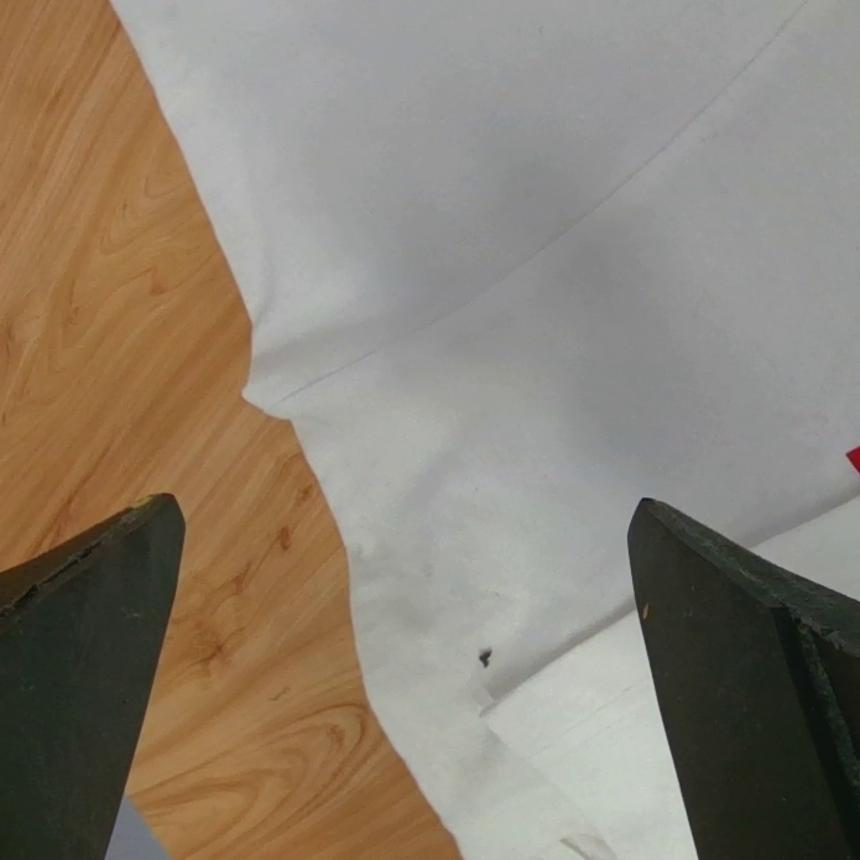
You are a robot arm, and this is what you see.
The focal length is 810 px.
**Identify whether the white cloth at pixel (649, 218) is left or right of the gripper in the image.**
right

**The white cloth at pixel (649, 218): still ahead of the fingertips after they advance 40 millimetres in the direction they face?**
yes

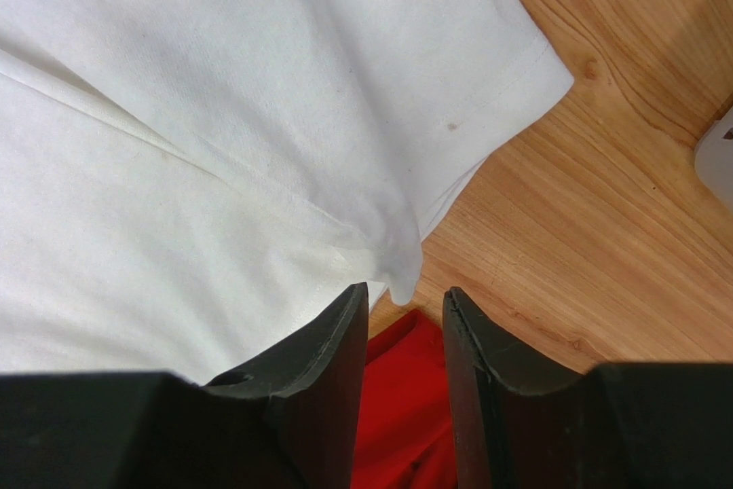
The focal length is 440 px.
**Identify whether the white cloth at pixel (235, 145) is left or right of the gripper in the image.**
left

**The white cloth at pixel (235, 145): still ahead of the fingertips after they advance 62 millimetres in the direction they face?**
no

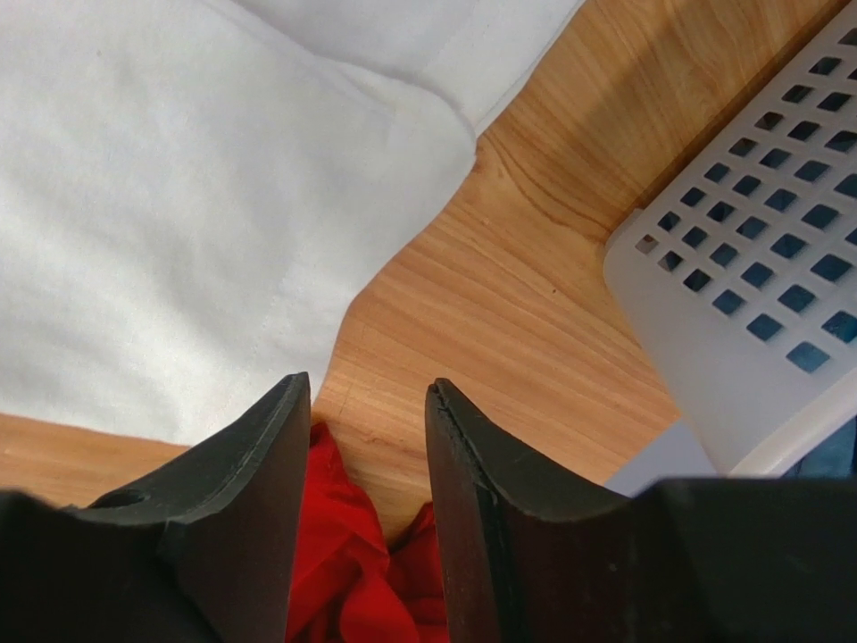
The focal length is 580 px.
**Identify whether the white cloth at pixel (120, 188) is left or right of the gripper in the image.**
left

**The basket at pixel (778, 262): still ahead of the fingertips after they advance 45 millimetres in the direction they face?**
no

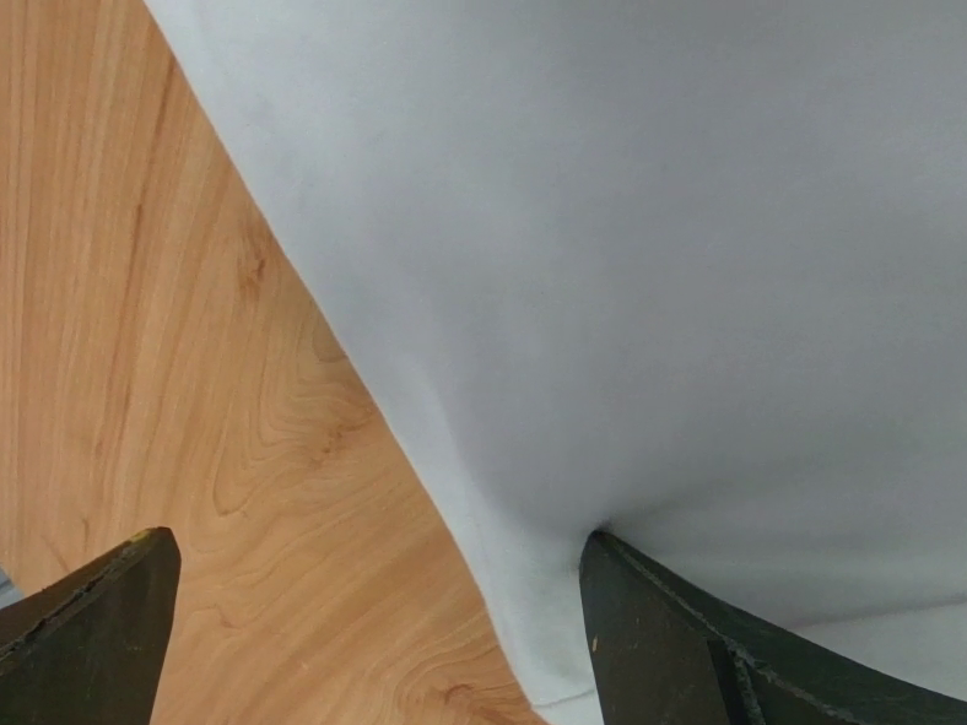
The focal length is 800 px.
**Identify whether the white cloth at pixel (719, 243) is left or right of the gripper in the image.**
right

